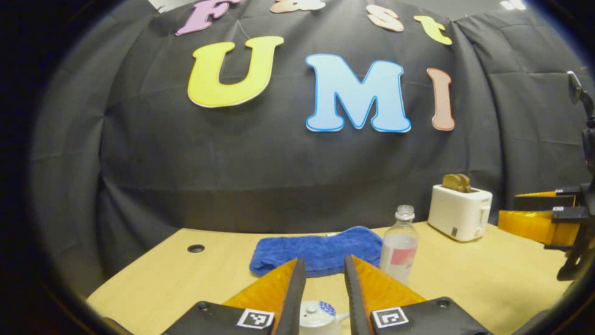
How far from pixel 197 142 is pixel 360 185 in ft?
1.86

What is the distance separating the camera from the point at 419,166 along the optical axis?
23.46 inches

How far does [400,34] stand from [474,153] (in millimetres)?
689

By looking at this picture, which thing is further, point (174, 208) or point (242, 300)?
point (174, 208)

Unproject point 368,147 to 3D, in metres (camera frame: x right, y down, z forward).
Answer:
(0.232, -0.075, 0.612)

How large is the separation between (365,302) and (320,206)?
0.56 m

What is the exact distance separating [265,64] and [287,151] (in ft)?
1.17

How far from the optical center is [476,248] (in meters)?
0.32

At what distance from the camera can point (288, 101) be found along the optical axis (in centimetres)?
60.5

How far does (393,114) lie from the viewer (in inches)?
23.63

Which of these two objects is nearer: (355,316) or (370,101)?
(355,316)

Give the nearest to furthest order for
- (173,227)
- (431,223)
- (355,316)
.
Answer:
(355,316) < (431,223) < (173,227)

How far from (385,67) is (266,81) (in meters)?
0.44

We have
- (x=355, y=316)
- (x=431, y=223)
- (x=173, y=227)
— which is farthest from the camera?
(x=173, y=227)

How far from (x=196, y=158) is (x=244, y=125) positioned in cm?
20.6

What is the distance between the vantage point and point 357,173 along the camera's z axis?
2.024 feet

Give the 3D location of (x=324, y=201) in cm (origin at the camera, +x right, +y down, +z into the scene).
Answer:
(8.6, 12.4, 62.2)

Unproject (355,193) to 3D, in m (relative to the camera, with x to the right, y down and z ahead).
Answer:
(0.190, 0.097, 0.623)

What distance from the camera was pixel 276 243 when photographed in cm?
51.5

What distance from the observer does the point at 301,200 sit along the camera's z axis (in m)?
0.62

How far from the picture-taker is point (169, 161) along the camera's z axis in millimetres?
591

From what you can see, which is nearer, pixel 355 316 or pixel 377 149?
pixel 355 316

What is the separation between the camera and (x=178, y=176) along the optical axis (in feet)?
1.96
